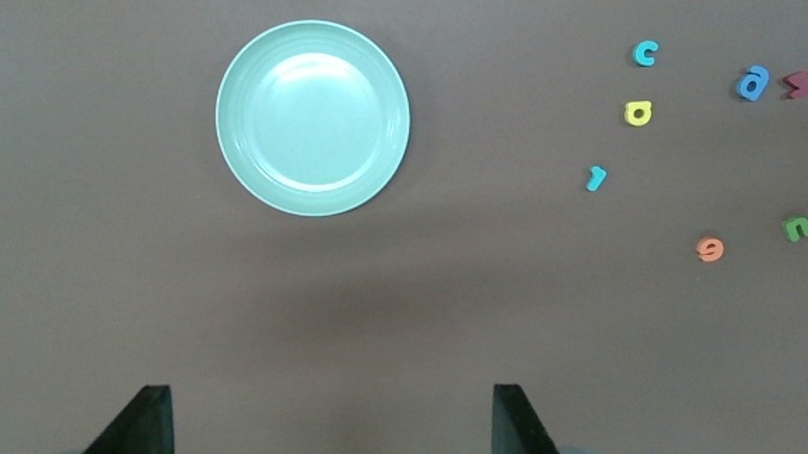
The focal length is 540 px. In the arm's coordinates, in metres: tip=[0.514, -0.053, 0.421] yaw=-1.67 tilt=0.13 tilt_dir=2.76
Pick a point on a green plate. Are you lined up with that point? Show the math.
Green plate: pixel (312, 118)
Where the gripper would land: (372, 168)
Error right in the image ≈ -0.061 m
Error up in the image ≈ 0.052 m
Image right, in the arm's axes = (cos(yaw), sin(yaw)) = (cos(-1.67), sin(-1.67)) = (-0.099, -0.995)
Image up, in the arm's axes = (-sin(yaw), cos(yaw)) = (0.995, -0.099)
Move = error right × image right + error up × image up = -0.061 × (-0.099, -0.995) + 0.052 × (0.995, -0.099) = (0.058, 0.056) m
New position = tip + move = (0.514, -0.053) + (0.058, 0.056) = (0.572, 0.003) m
Distance to move = √(0.058² + 0.056²) = 0.081 m
Lined up (within 0.02 m)? 0.081 ≥ 0.02, so no
